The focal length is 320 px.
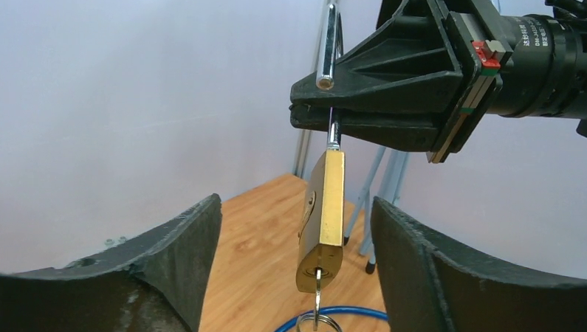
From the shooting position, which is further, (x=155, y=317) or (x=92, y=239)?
(x=92, y=239)

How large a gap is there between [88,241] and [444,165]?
769mm

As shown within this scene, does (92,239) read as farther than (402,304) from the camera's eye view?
Yes

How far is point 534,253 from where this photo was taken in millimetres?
699

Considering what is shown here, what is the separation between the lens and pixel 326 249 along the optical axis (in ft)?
0.382

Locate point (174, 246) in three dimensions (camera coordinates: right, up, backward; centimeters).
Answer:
(-3.4, -2.3, -9.2)

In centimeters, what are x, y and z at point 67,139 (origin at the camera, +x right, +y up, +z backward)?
(-34.1, 4.1, -48.3)

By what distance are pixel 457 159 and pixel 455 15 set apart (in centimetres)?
66.3

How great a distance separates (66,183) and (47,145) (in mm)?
69

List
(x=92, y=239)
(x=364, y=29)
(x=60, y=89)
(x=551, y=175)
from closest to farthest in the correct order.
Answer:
(x=60, y=89) → (x=92, y=239) → (x=551, y=175) → (x=364, y=29)

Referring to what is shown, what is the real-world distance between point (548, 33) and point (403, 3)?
78 millimetres

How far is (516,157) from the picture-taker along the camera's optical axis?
0.674 meters

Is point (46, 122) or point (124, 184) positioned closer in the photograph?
point (46, 122)

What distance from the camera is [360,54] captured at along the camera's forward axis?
0.177 metres

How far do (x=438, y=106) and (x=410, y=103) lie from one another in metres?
0.014

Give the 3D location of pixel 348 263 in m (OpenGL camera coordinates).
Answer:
(0.117, -0.209, -0.681)

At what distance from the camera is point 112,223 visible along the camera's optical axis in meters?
0.592

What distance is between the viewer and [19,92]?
0.420m

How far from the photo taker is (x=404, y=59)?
6.26 inches

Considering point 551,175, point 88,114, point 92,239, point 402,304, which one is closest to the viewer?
point 402,304

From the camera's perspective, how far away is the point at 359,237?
2.533 feet

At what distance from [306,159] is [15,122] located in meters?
0.725

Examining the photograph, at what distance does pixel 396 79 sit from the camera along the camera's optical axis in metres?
0.163
